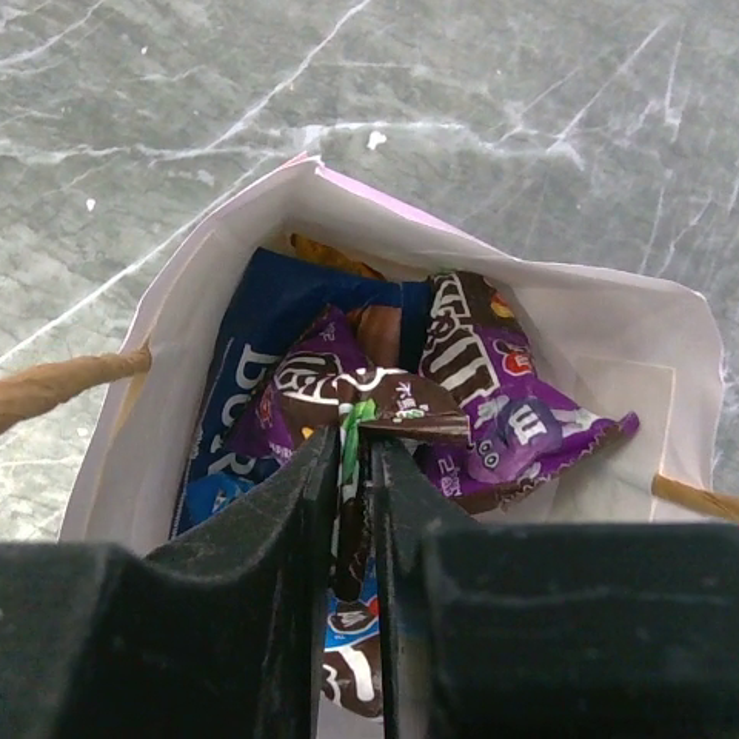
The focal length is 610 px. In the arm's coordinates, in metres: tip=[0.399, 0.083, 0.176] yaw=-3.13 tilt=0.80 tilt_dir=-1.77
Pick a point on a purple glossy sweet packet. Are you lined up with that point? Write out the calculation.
Purple glossy sweet packet: pixel (530, 431)
Where the gripper would land if it went straight down: (366, 433)
Gap right in the picture ≈ 0.042 m
Gap up in the picture ≈ 0.001 m
Picture right, in the arm's axes = (cos(yaw), sin(yaw)) = (cos(-3.13), sin(-3.13)) = (-1.000, -0.012)
Picture up, in the arm's axes = (-sin(yaw), cos(yaw)) = (0.012, -1.000)
Move = gap right · picture right + gap up · picture up = 0.042 · (-1.000, -0.012) + 0.001 · (0.012, -1.000) = (-0.042, -0.002) m
Goal = tip + move = (0.399, 0.083) + (-0.042, -0.002) = (0.357, 0.081) m
Length of the move = √((-0.042)² + (-0.002)²) = 0.042 m
Lined up (within 0.02 m)? 0.042 ≥ 0.02, so no
